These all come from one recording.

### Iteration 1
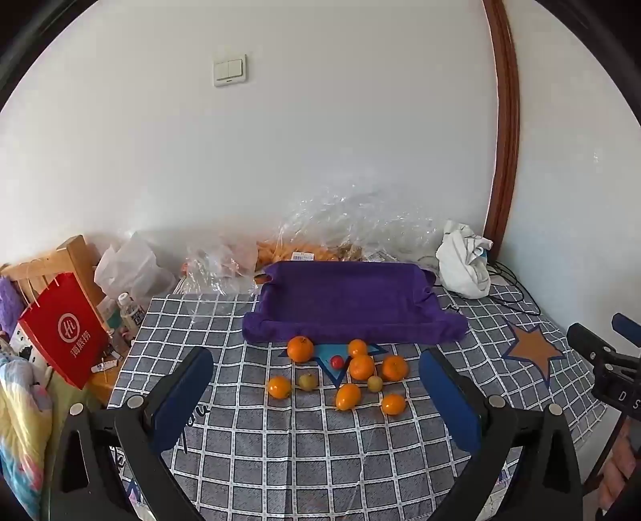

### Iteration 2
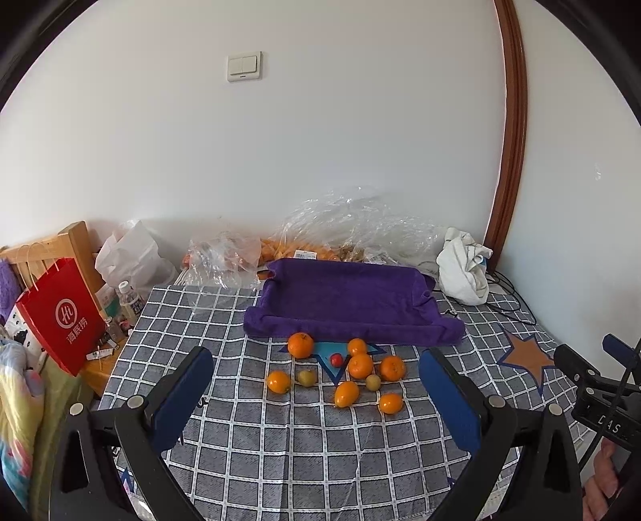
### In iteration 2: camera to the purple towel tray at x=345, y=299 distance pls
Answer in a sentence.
The camera is 51.2 cm from the purple towel tray at x=345, y=299.

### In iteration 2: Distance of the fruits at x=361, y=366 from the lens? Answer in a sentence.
I'd estimate 34.5 cm.

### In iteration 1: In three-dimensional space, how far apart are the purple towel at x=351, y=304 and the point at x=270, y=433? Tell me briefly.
Estimated: 29.8 cm.

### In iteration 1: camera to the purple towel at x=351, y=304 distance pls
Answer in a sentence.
It's 49.2 cm away.

